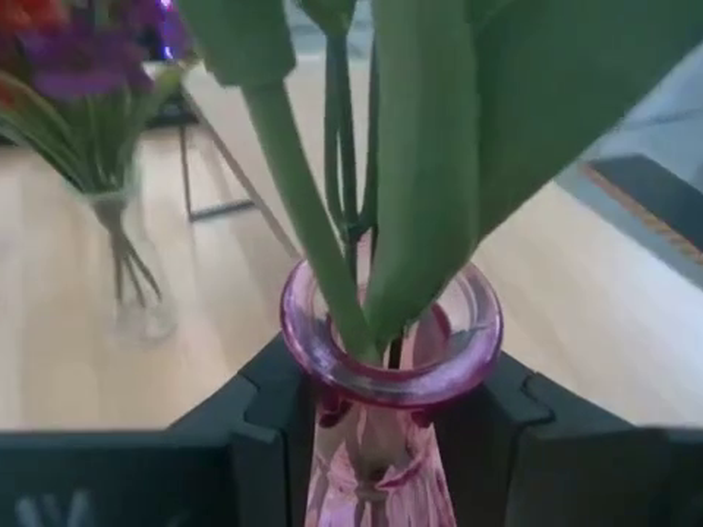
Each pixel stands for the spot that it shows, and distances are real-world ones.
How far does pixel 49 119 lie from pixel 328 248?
7.97 inches

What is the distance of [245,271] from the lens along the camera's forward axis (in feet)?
1.41

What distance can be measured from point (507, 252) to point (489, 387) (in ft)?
1.52

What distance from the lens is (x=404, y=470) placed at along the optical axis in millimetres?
97

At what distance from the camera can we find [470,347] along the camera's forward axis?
0.08 m

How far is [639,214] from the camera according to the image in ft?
5.97

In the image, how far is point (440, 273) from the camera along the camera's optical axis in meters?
0.07

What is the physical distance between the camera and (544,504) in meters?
0.05

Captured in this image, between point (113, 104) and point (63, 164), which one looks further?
point (63, 164)

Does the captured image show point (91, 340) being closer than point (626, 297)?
Yes

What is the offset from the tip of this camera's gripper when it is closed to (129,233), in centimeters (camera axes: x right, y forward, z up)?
(-15.1, 19.7, 3.8)

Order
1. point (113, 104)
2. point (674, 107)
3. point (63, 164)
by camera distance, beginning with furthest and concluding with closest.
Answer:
point (674, 107) → point (63, 164) → point (113, 104)

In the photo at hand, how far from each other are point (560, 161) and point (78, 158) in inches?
9.62

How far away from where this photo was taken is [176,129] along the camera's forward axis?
57.7 cm

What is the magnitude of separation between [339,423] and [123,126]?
20.5 centimetres

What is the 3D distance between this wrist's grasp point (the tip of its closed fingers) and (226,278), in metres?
0.33

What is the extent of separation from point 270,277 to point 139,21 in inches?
10.47

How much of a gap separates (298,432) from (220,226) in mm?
419

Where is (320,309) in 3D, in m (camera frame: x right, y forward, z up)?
(-0.006, 0.083, -0.008)

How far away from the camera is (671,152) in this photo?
7.366 ft

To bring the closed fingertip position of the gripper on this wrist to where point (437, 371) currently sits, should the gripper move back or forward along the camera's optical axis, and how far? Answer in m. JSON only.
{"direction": "back", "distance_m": 0.033}

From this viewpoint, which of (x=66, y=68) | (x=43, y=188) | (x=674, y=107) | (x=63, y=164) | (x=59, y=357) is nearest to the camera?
(x=66, y=68)

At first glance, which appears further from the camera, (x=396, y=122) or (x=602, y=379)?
(x=602, y=379)

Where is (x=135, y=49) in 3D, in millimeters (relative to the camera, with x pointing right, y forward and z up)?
(-92, 195, 92)

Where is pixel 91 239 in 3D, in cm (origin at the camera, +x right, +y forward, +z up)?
(-24.3, 42.5, 2.2)

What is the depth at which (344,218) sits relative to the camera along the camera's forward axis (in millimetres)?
78

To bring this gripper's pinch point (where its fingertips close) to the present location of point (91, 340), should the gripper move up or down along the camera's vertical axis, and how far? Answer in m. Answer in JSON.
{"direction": "down", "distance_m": 0.042}
